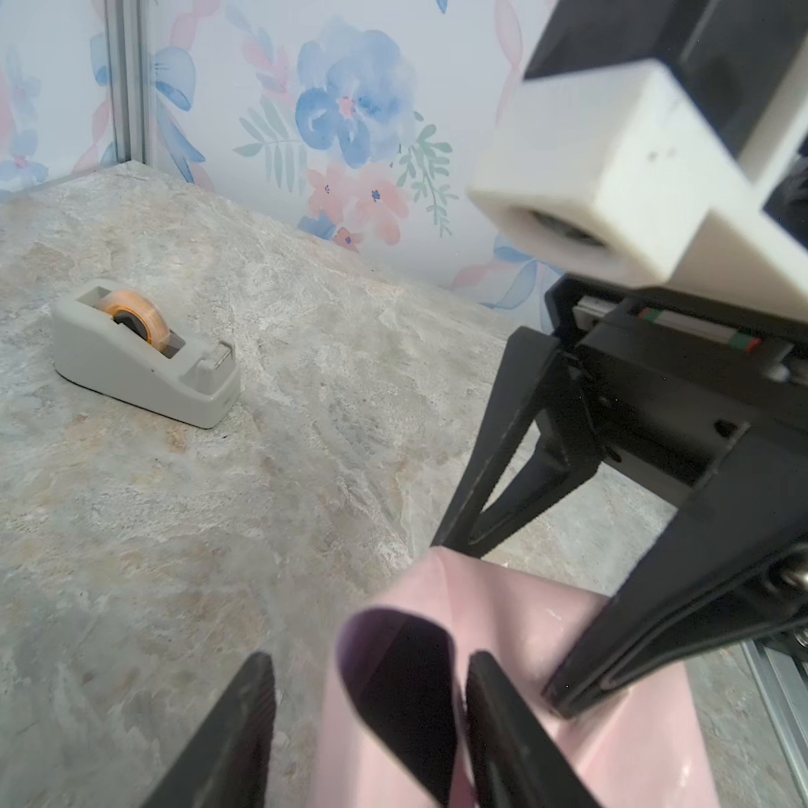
beige tape dispenser (x, y): [145, 357]
